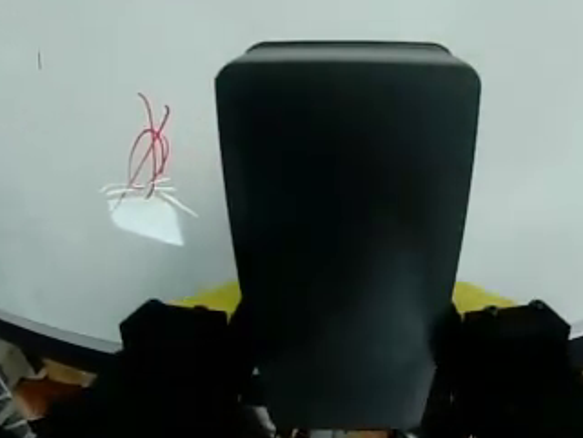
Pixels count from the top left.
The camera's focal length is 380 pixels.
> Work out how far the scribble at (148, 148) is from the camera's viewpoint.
That's 215 millimeters.
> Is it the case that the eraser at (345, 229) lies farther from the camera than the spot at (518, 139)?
No
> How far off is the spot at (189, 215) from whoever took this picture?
Looks like 226 millimeters.
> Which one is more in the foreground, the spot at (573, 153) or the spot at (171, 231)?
The spot at (573, 153).
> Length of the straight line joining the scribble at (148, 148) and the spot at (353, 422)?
About 181 millimeters apart.
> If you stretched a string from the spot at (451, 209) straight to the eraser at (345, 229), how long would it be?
Estimated: 22 millimeters.
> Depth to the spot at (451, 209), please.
It's 73 millimeters away.
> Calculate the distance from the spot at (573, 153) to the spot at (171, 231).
Close to 241 millimeters.
